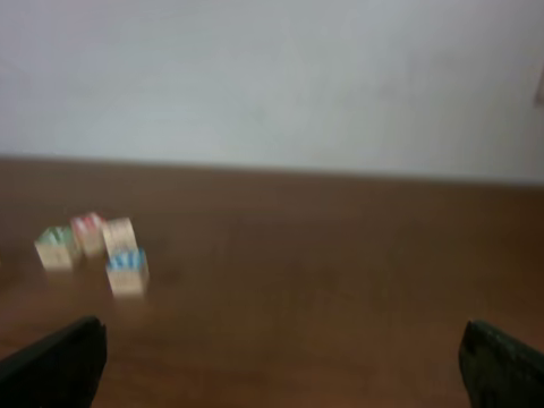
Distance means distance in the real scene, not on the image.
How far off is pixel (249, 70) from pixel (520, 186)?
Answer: I get 18.7 in.
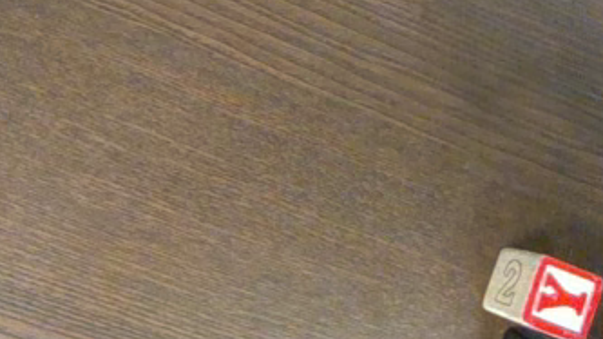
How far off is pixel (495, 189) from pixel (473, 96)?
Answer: I get 1.8 in.
